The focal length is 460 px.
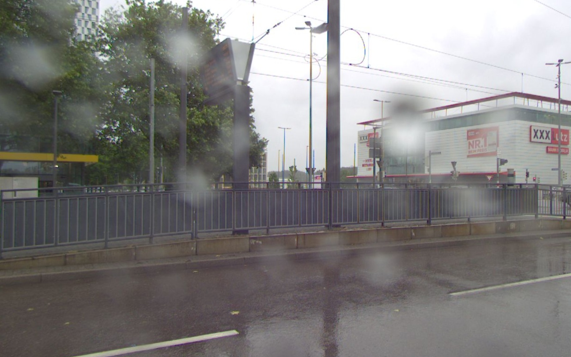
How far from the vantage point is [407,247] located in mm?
9460

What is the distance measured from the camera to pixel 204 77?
9.79m

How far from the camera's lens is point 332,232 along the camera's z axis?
30.6ft

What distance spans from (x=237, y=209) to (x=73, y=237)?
2.72 metres

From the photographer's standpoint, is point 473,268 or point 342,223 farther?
point 473,268

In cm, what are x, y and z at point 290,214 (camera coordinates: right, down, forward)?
(11, 69, 905)

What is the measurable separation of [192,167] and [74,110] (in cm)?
1024

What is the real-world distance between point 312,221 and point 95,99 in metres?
30.1

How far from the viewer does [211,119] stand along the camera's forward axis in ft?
122

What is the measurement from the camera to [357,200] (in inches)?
386

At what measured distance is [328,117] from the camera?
9922 mm

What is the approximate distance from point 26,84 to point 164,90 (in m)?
8.98

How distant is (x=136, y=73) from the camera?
119ft

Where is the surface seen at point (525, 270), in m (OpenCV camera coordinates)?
(6.75, 2.49, 12.60)

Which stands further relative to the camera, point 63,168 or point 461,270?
point 63,168

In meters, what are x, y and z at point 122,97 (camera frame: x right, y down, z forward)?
(-13.05, -6.27, 37.46)

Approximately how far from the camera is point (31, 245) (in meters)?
7.03

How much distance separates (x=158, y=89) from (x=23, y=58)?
9.02 m

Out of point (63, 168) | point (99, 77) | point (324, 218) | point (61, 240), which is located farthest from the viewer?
point (63, 168)

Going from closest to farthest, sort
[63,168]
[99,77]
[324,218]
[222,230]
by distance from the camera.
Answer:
[222,230], [324,218], [99,77], [63,168]

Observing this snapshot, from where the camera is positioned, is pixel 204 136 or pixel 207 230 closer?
pixel 207 230

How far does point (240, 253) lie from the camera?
8.01 metres

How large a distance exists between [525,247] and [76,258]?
1127cm
